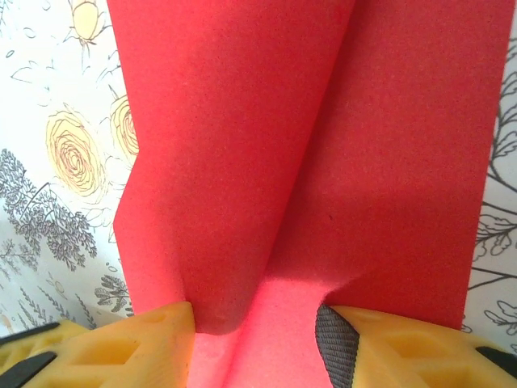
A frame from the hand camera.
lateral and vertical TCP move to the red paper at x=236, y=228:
left by 1 cm, up by 3 cm
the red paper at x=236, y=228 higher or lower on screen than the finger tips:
higher
